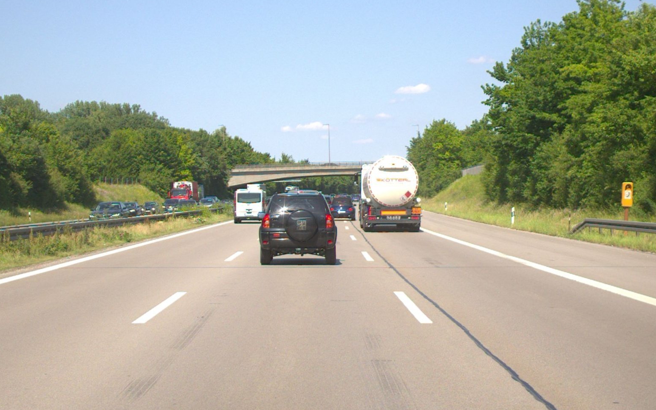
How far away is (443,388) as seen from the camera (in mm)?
11768

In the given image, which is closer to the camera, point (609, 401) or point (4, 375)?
point (609, 401)

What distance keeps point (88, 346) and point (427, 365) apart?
3.73 meters

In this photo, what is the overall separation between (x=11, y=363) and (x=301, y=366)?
2762 mm

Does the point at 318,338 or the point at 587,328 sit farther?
the point at 587,328

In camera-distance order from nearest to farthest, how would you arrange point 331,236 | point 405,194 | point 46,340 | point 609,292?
point 46,340, point 609,292, point 331,236, point 405,194

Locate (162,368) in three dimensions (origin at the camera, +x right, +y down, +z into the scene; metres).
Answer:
(-1.50, 1.47, 13.15)

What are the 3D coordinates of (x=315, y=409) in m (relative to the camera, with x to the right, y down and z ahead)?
(-0.09, 1.48, 10.62)

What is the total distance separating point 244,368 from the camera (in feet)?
43.5

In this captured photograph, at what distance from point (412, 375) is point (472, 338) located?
3.47m

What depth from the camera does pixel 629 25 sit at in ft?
245

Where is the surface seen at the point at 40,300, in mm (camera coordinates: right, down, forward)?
(-4313, 1423, 21814)

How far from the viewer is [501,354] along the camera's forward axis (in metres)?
14.4

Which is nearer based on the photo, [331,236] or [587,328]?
[587,328]

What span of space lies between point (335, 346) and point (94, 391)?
13.5 feet

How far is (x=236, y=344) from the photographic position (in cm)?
1527

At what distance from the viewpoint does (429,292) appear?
78.1ft

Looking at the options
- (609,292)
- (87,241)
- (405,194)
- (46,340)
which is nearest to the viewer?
(46,340)

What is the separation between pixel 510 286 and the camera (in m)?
25.1

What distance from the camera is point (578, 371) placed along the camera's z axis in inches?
512

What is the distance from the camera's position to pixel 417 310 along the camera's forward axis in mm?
20042

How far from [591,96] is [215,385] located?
208ft

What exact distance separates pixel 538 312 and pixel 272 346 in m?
5.79
